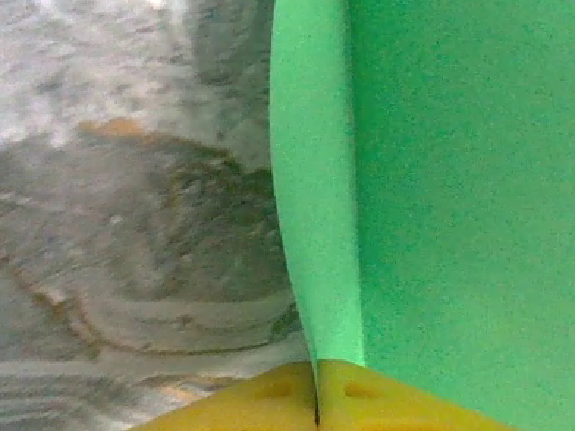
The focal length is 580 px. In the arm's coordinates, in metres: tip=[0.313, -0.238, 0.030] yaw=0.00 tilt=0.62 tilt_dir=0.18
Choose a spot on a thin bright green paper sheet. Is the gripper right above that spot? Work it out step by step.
Thin bright green paper sheet: at (522, 179)
Going straight down, the gripper lands at: (267, 347)
Offset right in the picture ≈ 0.023 m
Offset up in the picture ≈ 0.037 m
Picture right, in the arm's axes = (cos(yaw), sin(yaw)) = (cos(0.00), sin(0.00)) = (1.000, 0.000)
Picture up, in the arm's axes = (-sin(yaw), cos(yaw)) = (0.000, 1.000)
Move = offset right × picture right + offset up × picture up = 0.023 × (1.000, 0.000) + 0.037 × (0.000, 1.000) = (0.023, 0.037) m
Goal = tip + move = (0.313, -0.238) + (0.023, 0.037) = (0.336, -0.201) m
Length of the move = √(0.023² + 0.037²) = 0.044 m
Lined up (within 0.02 m)? 0.044 ≥ 0.02, so no
